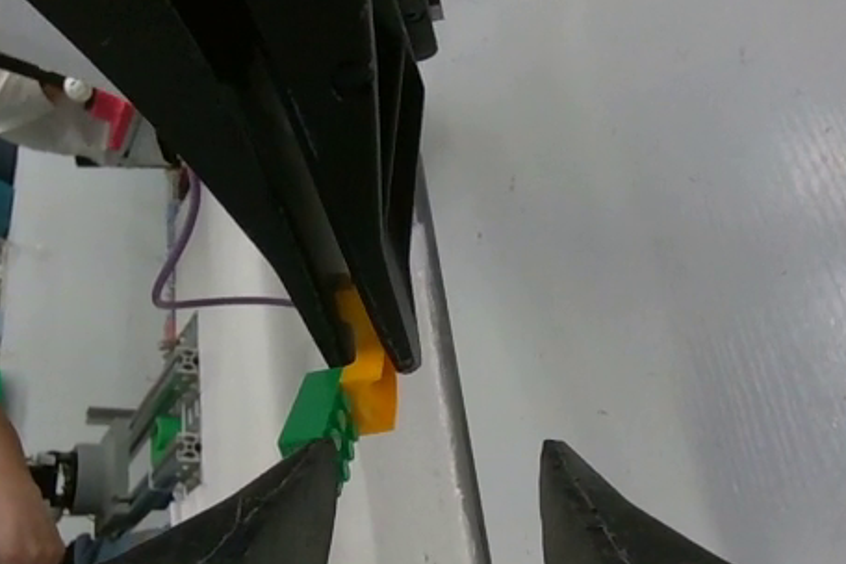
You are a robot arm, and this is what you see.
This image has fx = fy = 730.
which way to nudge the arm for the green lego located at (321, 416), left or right left
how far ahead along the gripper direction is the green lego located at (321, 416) 0.9 centimeters
